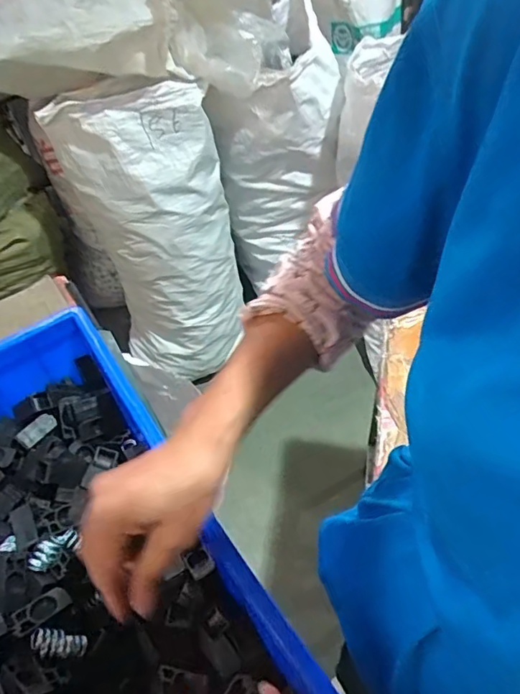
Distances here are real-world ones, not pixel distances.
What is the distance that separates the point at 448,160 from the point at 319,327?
159 millimetres

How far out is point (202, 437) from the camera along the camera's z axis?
0.339 metres

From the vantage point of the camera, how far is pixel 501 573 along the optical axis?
208 millimetres

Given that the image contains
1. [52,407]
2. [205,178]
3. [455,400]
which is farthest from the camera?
[205,178]

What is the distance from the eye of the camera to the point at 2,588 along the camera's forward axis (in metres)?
0.426

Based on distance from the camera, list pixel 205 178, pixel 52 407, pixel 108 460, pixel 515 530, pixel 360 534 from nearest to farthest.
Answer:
pixel 515 530 → pixel 360 534 → pixel 108 460 → pixel 52 407 → pixel 205 178

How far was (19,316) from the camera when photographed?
0.743m

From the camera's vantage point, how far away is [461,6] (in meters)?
0.187

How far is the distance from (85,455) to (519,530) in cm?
43.4

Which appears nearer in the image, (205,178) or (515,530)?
(515,530)

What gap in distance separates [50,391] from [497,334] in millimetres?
461

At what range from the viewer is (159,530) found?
0.324 metres

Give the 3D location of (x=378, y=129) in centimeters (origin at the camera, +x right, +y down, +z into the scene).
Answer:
(5.9, -10.9, 26.3)

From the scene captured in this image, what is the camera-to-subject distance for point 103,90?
3.891ft

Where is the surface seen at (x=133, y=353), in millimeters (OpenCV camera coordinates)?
(-346, 17, 1427)

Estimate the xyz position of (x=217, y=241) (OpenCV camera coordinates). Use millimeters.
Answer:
(-111, -277, 1375)

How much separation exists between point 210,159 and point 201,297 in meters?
0.357

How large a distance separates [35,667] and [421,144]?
0.428 meters

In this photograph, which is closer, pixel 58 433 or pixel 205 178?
pixel 58 433

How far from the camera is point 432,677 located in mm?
307

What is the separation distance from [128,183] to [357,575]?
0.936 m

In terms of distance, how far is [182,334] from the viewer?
1449 millimetres
